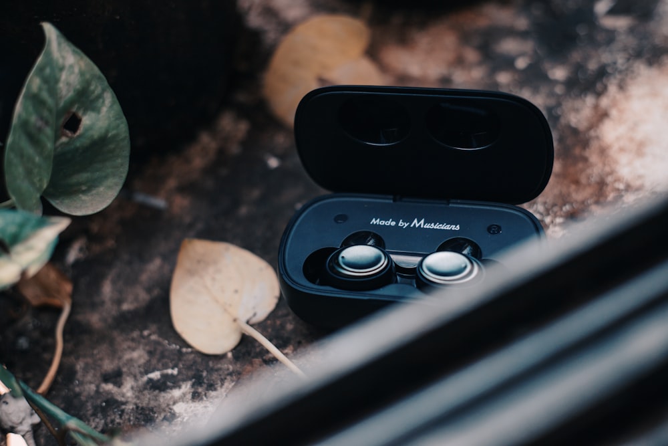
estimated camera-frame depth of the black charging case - 324 mm
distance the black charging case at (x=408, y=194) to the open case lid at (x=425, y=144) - 20 mm
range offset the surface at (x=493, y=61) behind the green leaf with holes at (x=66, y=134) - 115 mm
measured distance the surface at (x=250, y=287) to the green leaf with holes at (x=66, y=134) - 77 mm
